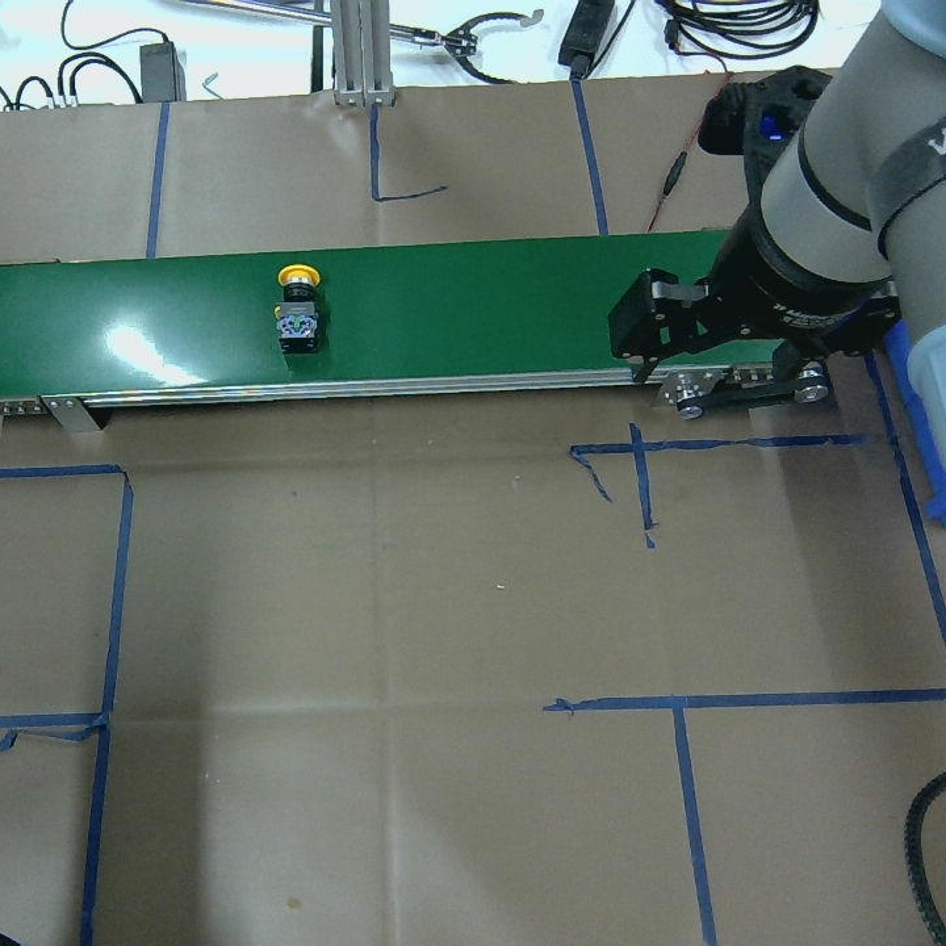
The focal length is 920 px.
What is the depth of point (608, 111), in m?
1.044
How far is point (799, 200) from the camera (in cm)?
40.1
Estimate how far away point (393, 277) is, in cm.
89.0
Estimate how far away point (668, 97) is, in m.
1.049
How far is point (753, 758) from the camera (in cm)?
75.2
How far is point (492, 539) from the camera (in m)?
0.845
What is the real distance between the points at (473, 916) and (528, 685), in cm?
18.8
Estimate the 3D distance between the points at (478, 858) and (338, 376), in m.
0.428
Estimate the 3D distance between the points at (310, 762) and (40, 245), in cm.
63.5
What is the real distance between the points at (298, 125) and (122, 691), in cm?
66.8
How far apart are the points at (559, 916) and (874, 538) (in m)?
0.437
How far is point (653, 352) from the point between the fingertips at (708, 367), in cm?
7.0
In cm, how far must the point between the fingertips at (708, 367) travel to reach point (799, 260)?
18.0
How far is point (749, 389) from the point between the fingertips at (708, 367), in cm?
27.7
